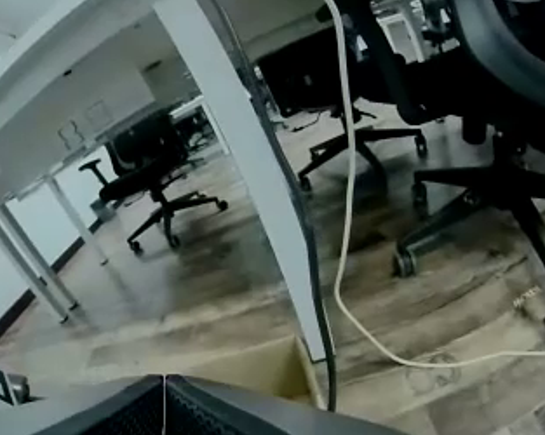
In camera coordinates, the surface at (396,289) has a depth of 0.666 meters.
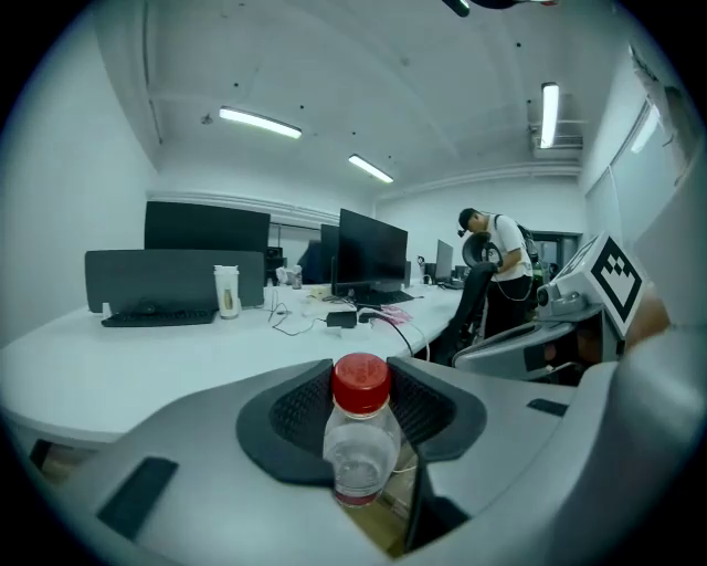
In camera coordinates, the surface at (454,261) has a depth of 3.330 meters.
